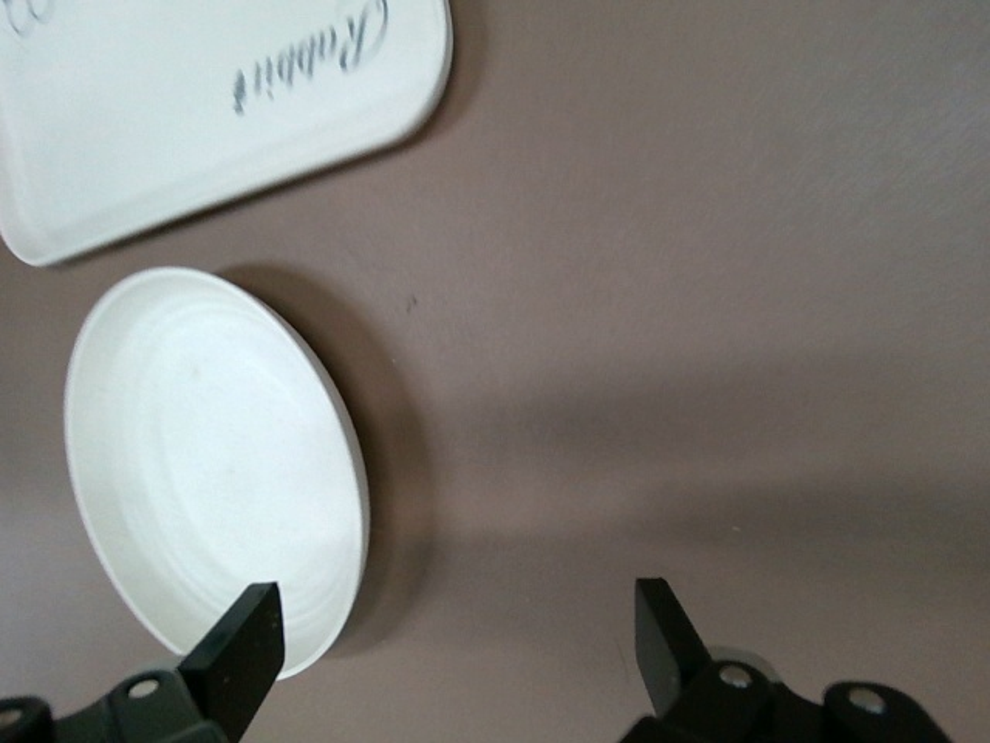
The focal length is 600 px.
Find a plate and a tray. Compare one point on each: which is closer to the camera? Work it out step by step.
Plate: pixel (217, 465), depth: about 30.4 cm
Tray: pixel (201, 109), depth: about 27.4 cm
Compare the depths: 27.4 < 30.4
Answer: tray
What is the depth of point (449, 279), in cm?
23.3
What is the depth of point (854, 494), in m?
0.182
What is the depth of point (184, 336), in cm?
29.5
